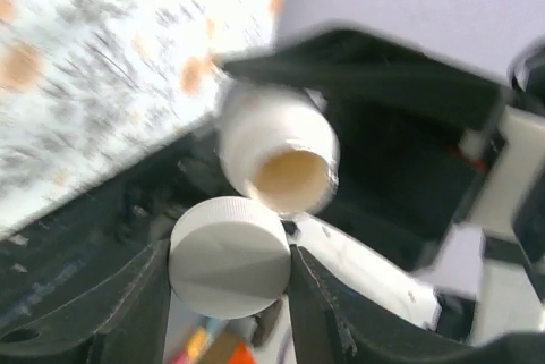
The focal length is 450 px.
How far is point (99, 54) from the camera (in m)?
0.335
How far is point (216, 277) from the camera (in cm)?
13.6
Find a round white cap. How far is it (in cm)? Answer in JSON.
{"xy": [228, 244], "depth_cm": 13.1}
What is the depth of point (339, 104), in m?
0.253
